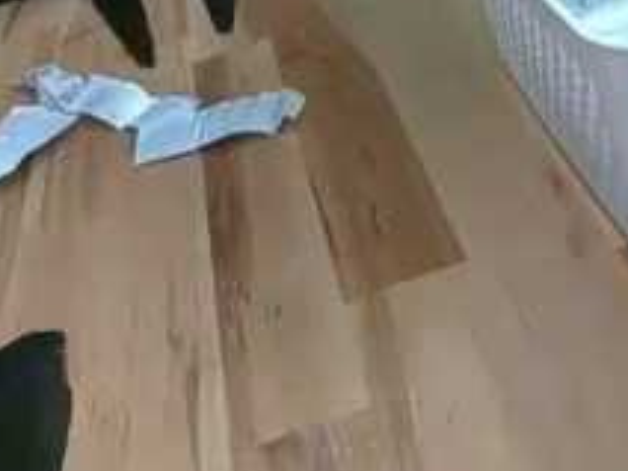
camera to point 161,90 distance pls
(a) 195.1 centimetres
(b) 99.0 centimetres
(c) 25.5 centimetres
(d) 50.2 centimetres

(d) 50.2 centimetres

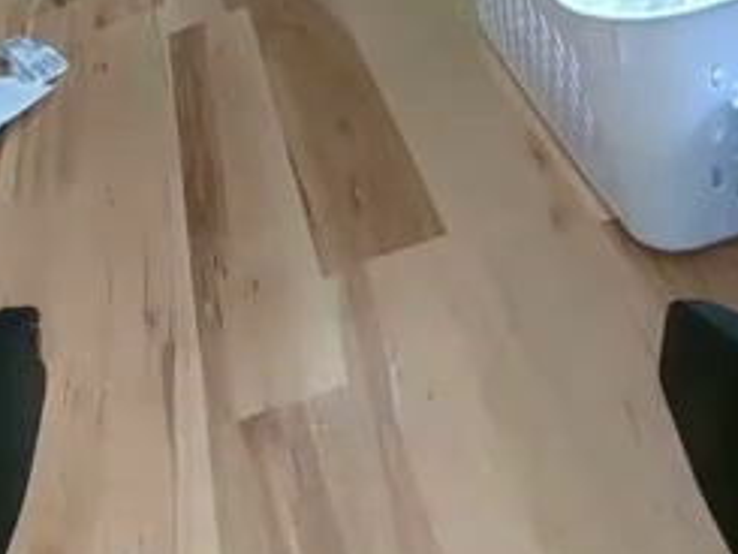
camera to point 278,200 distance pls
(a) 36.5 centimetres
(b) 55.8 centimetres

(a) 36.5 centimetres

